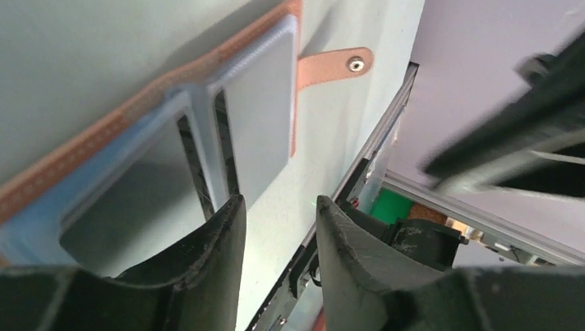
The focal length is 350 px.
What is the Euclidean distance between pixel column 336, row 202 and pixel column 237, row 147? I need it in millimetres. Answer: ~304 millimetres
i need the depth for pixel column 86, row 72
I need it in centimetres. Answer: Maybe 9.2 centimetres.
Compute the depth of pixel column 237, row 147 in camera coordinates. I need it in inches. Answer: The depth is 6.1 inches.
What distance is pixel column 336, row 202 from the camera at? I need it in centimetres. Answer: The depth is 44.4 centimetres.
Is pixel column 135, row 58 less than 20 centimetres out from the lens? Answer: Yes.
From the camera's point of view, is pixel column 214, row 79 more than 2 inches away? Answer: Yes.
